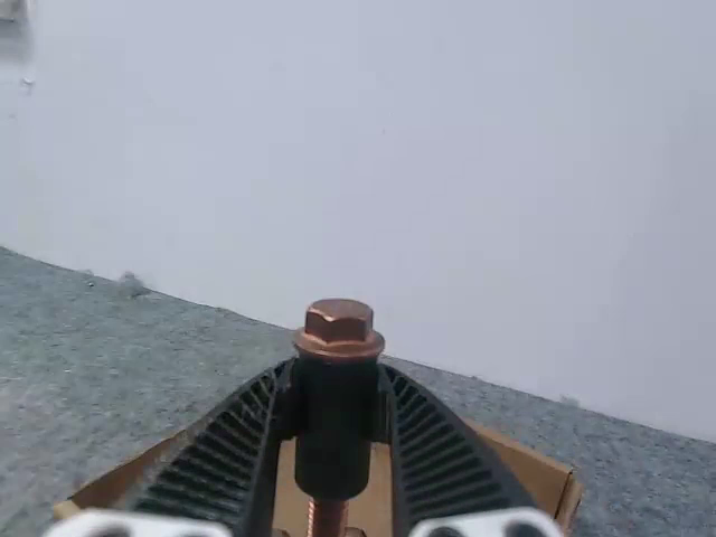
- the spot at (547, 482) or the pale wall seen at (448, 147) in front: The spot at (547, 482)
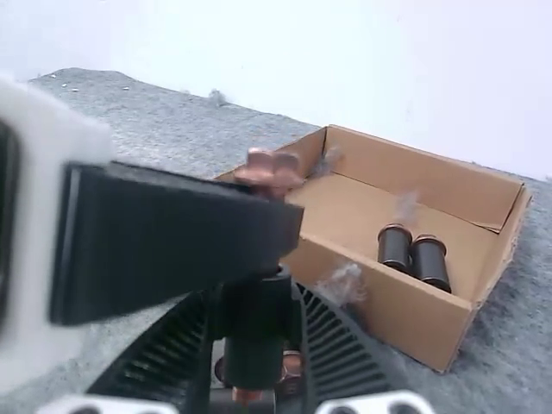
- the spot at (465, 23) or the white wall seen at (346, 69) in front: The spot at (465, 23)
